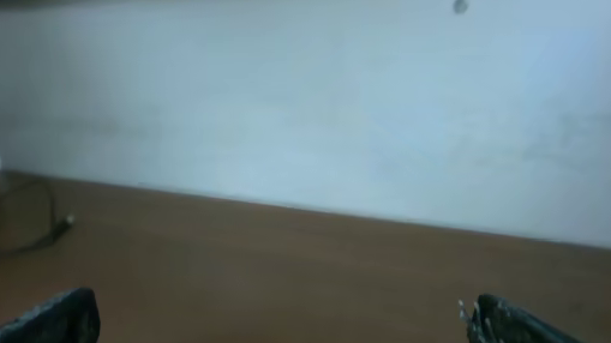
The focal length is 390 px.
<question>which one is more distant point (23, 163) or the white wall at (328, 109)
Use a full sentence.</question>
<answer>For point (23, 163) versus the white wall at (328, 109), the deeper object is point (23, 163).</answer>
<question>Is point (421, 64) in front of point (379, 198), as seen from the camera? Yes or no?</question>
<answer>Yes.</answer>
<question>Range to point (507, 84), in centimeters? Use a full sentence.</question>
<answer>Point (507, 84) is at a depth of 54.9 centimetres.</answer>
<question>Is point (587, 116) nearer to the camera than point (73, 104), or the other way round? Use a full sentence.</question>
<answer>The nearer to the camera, of point (73, 104) and point (587, 116), is point (587, 116).</answer>
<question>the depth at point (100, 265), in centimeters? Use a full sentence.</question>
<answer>The distance between the lens and point (100, 265) is 54.9 centimetres.</answer>
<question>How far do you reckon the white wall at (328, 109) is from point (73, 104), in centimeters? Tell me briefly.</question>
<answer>Straight-line distance, the white wall at (328, 109) to point (73, 104): 55.1 centimetres.</answer>
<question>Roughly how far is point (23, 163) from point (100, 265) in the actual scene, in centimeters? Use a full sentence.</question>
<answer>The distance from point (23, 163) to point (100, 265) is 55.2 centimetres.</answer>
